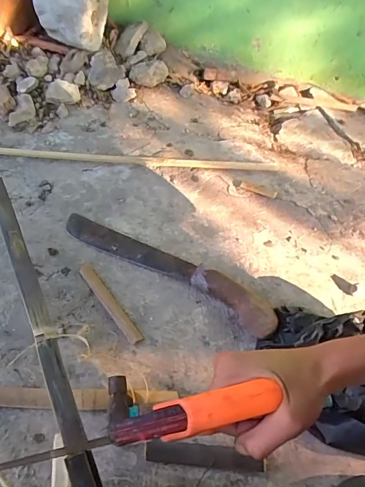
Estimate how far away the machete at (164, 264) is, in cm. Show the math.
Edge pixels: (72, 213), (276, 327)
Actual size: about 38.9 cm
Apparent size = sqrt((276 - 72)^2 + (327 - 213)^2) = 234 px
Focal length: about 380 px
Depth = focal length * actual size / apparent size = 380 * 38.9 / 234 = 63.2 cm
